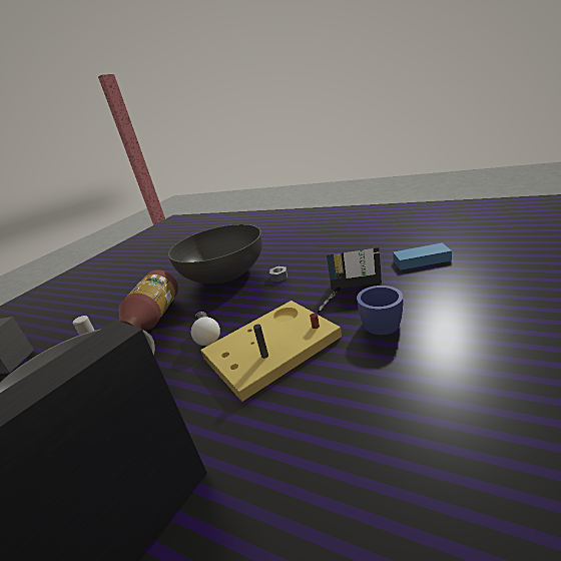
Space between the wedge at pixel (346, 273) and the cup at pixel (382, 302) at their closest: 7.0 centimetres
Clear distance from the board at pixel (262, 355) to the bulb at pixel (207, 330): 0.7 centimetres
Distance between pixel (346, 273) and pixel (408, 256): 9.9 centimetres
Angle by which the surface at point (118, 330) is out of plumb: 90°
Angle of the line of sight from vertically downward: 63°
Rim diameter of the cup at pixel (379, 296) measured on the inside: 4.1 centimetres
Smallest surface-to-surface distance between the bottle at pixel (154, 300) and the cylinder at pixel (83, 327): 5.5 centimetres
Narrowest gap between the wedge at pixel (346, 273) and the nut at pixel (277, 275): 7.6 centimetres
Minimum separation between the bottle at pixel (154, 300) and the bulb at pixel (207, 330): 5.9 centimetres
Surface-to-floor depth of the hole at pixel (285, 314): 0.7 centimetres
